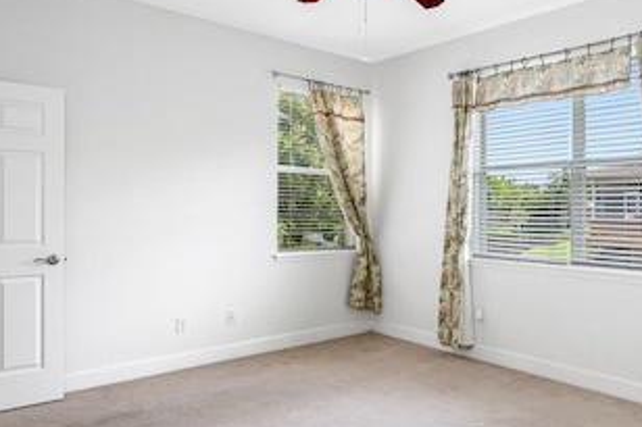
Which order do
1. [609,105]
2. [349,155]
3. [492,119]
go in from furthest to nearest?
[349,155], [492,119], [609,105]

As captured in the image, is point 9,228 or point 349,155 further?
point 349,155

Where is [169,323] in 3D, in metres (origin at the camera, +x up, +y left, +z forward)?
(-0.86, 1.12, 4.64)

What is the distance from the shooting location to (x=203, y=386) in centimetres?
423

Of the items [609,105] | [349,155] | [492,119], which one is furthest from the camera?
[349,155]

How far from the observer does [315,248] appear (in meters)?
5.48

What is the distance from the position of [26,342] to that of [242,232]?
1.72m

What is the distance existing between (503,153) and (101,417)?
3.45 m

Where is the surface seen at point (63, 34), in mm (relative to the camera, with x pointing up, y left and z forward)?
(1223, 1695, 4200)

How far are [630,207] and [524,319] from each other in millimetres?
1229

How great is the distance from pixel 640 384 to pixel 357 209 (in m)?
2.94

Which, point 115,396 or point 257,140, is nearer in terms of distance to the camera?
point 115,396

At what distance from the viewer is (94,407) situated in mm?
3902

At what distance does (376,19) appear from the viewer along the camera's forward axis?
4.48m

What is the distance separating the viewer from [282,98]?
5270 mm

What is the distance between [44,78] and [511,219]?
354 centimetres

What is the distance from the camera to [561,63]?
3.92 meters

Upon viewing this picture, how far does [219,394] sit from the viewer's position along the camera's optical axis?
13.2 ft

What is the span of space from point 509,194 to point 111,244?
3.08 m

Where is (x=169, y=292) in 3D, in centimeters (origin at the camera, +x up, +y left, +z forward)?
(-61, 112, 464)

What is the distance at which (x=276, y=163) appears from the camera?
5.17m

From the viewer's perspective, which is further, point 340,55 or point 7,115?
point 340,55

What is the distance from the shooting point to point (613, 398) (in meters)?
3.56
